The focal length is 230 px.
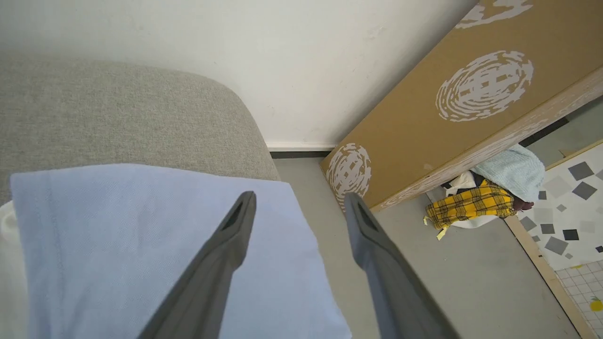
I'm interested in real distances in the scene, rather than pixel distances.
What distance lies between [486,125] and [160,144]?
591 mm

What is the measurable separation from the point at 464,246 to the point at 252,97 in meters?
1.166

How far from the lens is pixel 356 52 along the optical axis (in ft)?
1.736

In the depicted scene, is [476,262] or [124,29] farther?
[476,262]

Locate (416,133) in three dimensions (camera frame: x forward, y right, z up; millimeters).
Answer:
(594, 296, 88)

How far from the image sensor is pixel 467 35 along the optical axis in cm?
48.8

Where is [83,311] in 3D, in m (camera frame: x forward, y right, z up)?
(0.121, -0.120, -0.079)

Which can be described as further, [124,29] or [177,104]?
[124,29]

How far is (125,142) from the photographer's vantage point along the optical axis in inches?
8.59

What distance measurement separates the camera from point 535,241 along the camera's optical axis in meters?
1.353

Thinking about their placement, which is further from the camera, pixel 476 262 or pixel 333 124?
pixel 476 262

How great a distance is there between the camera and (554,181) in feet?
4.142

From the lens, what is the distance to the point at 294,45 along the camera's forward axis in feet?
1.507

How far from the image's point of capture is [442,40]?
1.722ft

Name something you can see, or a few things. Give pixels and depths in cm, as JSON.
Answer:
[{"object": "white wall", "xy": [306, 70], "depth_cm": 52.6}, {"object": "brown board", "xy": [424, 118], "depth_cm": 57.4}, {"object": "yellow checked cloth", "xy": [470, 207], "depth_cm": 87.4}]

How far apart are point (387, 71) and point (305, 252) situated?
1.873 feet

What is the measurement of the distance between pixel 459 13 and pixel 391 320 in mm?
701

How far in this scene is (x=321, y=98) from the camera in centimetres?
62.5
